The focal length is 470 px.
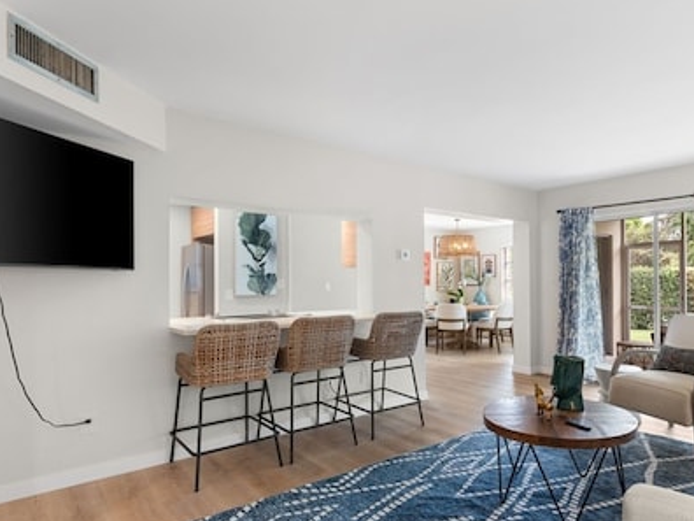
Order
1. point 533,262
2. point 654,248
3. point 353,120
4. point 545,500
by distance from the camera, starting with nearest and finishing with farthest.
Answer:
point 545,500 < point 353,120 < point 654,248 < point 533,262

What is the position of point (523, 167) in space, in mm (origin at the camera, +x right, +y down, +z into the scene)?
(1878, -982, 4762)

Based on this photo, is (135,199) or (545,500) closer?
(545,500)

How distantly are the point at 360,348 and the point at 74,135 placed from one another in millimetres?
2343

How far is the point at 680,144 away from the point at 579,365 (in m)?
2.69

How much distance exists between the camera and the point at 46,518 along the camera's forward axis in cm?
265

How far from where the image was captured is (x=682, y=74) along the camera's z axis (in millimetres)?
2501

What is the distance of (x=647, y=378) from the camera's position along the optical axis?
3.03 m

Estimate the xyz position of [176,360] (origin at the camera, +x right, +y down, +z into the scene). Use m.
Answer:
(-1.11, 0.68, 3.38)

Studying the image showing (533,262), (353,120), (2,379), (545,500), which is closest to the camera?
(545,500)

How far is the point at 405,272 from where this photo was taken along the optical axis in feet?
15.3

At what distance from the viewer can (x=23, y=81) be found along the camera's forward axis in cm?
247

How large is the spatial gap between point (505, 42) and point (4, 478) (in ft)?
11.8

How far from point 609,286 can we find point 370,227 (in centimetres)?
340

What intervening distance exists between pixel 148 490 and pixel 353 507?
1264 millimetres

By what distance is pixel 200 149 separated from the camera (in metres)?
3.68

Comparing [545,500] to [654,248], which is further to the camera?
[654,248]

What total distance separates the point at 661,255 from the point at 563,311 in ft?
4.23

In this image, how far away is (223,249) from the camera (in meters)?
4.95

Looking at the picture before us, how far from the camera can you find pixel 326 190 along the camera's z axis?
4264 mm

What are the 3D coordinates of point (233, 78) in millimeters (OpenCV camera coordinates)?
(-632, -1069, 3000)

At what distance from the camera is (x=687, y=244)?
4.55 meters

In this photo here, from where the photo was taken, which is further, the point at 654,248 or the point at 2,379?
the point at 654,248
